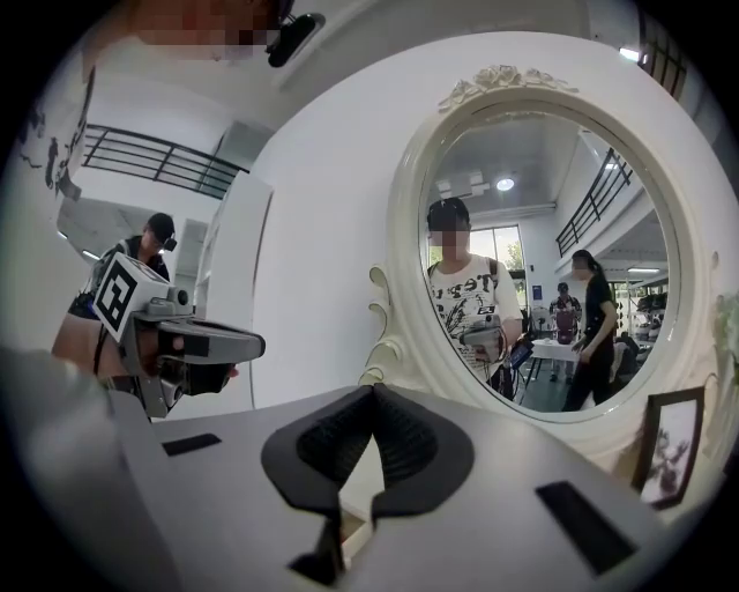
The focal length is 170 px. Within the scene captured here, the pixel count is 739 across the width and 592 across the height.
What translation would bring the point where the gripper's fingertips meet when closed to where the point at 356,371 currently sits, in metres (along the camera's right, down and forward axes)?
(-0.027, 0.124, 0.276)

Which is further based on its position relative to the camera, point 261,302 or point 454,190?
point 261,302

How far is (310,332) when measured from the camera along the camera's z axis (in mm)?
513

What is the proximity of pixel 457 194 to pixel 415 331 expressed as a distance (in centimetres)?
26.0

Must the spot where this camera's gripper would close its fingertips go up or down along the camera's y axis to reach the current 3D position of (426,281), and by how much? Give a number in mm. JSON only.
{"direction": "up", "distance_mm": 74}

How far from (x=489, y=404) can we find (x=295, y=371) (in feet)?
1.885

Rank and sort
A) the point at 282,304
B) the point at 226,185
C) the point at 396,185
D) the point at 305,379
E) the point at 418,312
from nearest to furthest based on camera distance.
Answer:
the point at 418,312
the point at 396,185
the point at 305,379
the point at 282,304
the point at 226,185

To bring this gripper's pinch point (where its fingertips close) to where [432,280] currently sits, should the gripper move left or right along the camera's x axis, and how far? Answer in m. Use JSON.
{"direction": "right", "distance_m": 0.104}

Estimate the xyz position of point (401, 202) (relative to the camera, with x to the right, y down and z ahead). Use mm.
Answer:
(53, -163, 285)

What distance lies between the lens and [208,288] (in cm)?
73.1

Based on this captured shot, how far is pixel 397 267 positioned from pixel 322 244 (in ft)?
1.066

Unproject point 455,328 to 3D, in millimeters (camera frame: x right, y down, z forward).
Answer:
(126, 51, 244)

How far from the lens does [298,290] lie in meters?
0.578

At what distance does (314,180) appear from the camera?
61.3cm

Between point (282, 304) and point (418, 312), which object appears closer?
point (418, 312)

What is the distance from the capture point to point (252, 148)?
7.884ft

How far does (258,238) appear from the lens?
0.927 m

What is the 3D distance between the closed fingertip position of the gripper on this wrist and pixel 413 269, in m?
0.195

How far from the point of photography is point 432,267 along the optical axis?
10.79 inches

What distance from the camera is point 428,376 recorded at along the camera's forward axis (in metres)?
0.230

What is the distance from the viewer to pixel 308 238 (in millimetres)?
571

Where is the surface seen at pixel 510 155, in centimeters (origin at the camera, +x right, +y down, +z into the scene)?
(26.8, -26.7, 22.6)

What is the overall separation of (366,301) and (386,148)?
417 millimetres

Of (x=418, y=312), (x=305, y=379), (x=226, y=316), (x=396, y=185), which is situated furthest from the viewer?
(x=226, y=316)

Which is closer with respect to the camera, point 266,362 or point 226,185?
point 266,362

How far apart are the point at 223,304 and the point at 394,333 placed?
985 millimetres

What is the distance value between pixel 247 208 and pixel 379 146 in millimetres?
917
